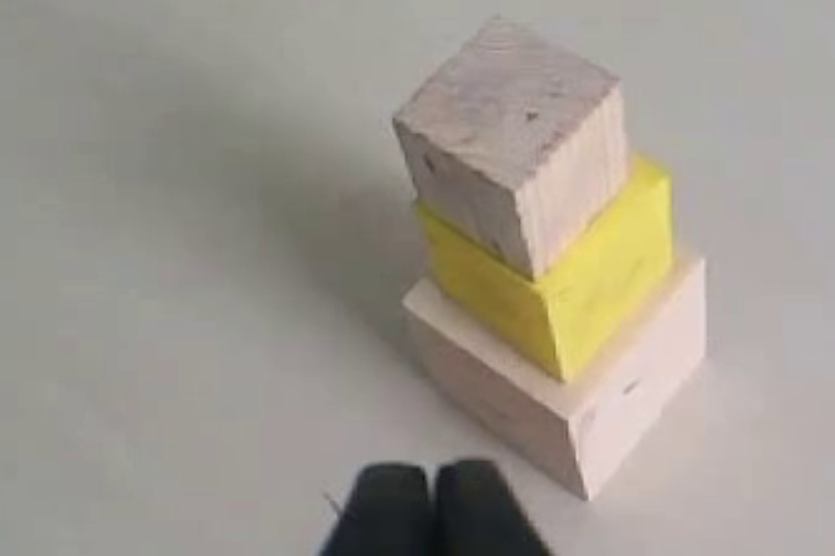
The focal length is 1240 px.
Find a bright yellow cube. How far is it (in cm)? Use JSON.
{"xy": [562, 315], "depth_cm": 40.0}
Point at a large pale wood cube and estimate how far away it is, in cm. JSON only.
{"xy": [579, 428], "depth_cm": 43.9}
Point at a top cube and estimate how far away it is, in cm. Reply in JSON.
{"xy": [511, 134], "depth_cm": 36.0}
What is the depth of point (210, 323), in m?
0.579
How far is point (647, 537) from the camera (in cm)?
48.1
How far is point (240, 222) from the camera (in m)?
0.607
